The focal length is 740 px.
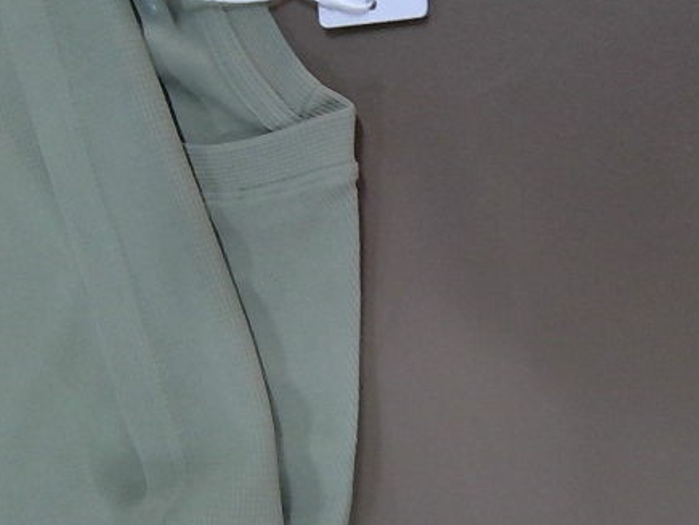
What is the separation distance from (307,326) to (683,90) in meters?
0.16

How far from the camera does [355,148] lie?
27.1 cm

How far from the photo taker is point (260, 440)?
0.963 ft

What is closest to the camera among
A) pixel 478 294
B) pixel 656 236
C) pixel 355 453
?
pixel 656 236

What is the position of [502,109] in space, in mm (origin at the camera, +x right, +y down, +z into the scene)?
(53, -52, 250)

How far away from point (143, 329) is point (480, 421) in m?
0.14

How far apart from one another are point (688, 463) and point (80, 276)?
0.25 metres

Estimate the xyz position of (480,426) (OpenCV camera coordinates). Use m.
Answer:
(0.048, 0.060, 0.270)

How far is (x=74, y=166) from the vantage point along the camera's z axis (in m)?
0.31

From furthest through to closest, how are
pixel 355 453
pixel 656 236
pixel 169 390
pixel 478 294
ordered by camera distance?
pixel 169 390, pixel 355 453, pixel 478 294, pixel 656 236

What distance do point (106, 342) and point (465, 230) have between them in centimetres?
16.0

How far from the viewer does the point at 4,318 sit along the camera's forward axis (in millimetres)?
338

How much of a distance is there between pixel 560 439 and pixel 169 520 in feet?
0.52

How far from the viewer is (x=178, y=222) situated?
29.8 cm

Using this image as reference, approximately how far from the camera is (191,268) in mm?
300

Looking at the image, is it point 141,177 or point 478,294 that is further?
point 141,177

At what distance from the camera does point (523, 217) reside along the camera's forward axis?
253 mm

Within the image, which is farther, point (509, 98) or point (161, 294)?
point (161, 294)

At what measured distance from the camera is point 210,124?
0.953 feet

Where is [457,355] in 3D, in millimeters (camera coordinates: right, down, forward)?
(39, 34, 269)

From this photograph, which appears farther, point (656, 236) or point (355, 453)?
point (355, 453)

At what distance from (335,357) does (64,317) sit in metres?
0.12

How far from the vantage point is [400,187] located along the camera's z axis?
0.27 meters
